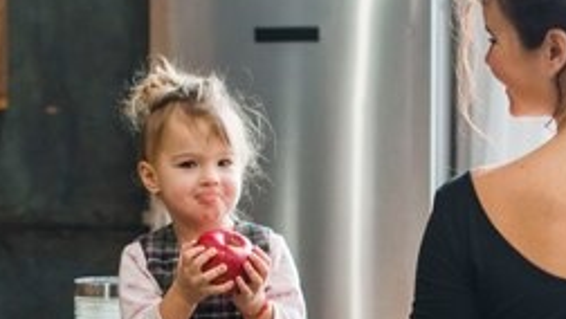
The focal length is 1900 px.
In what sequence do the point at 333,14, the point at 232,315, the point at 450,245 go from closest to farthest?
the point at 450,245 → the point at 232,315 → the point at 333,14

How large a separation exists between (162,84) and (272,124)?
1.22 metres

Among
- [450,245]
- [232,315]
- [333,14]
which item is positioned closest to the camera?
[450,245]

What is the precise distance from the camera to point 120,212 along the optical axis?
4.08 metres

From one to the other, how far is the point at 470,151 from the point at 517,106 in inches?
79.3

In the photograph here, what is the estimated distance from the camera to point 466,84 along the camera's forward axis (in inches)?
93.8

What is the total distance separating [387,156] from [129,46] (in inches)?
24.0

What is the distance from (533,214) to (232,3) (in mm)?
1903

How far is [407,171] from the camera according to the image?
12.9 ft

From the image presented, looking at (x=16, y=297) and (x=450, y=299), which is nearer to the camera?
(x=450, y=299)

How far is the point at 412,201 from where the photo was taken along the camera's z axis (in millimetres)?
3926

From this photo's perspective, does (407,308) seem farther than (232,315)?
Yes

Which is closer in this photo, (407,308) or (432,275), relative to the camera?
(432,275)

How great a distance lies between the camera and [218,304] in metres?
2.62

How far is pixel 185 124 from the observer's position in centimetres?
263

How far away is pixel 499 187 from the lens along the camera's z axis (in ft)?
6.83

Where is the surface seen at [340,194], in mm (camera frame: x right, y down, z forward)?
(117, 72, 3914)

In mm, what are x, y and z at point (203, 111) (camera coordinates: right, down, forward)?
(-111, -67, 2635)

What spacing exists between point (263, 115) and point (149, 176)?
1.23 metres

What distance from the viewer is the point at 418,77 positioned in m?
3.90

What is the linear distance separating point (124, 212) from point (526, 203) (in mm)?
2107

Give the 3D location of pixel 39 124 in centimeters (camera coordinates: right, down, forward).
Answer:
(-53, -8, 409)

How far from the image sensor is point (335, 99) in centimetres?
390
